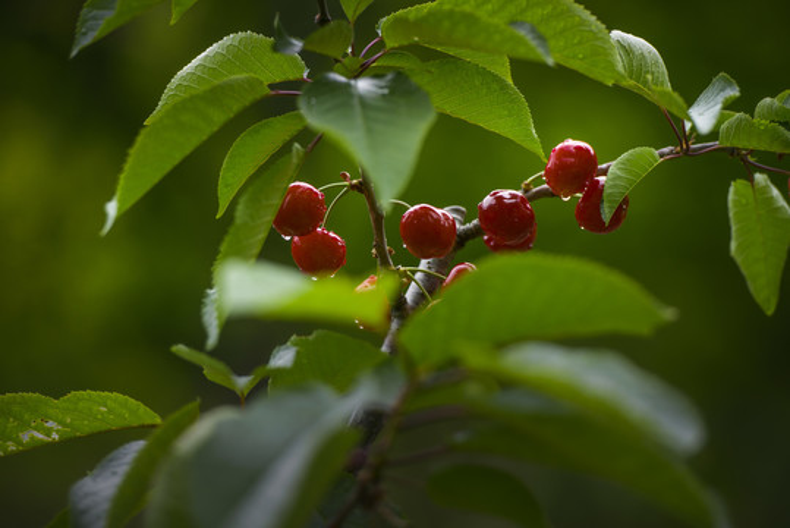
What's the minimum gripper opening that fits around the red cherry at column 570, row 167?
approx. 0.018 m

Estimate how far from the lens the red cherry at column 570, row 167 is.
approx. 0.444 m

